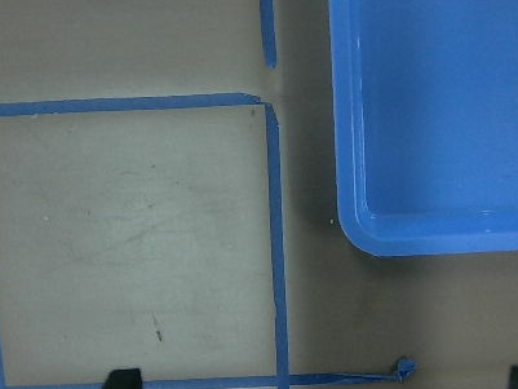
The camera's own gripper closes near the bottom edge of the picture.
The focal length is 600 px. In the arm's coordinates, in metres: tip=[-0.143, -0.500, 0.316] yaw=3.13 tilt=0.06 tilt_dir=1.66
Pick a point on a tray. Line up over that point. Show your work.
Tray: pixel (348, 106)
Where the gripper would land: (295, 163)
Offset right in the image ≈ 0.037 m
Offset up in the image ≈ 0.048 m
Image right, in the arm's axes = (cos(yaw), sin(yaw)) = (cos(3.13), sin(3.13)) = (-1.000, 0.012)
Image up, in the arm's axes = (-sin(yaw), cos(yaw)) = (-0.012, -1.000)
Move = offset right * image right + offset up * image up = 0.037 * (-1.000, 0.012) + 0.048 * (-0.012, -1.000) = (-0.038, -0.048) m
New position = tip + move = (-0.143, -0.500) + (-0.038, -0.048) = (-0.181, -0.548) m
Length of the move = sqrt((-0.038)^2 + (-0.048)^2) = 0.061 m
Lined up to begin with (within 0.02 m)? 0.061 >= 0.02, so no
